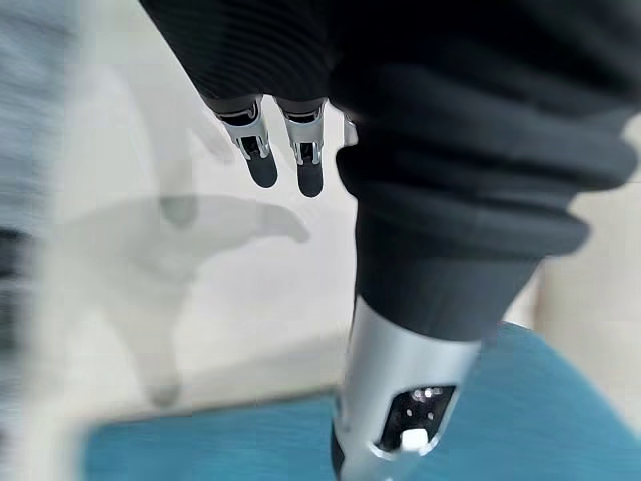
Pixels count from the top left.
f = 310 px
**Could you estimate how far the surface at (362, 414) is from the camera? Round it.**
7 centimetres

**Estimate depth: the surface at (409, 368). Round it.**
6 centimetres

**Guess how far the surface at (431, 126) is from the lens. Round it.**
5 centimetres

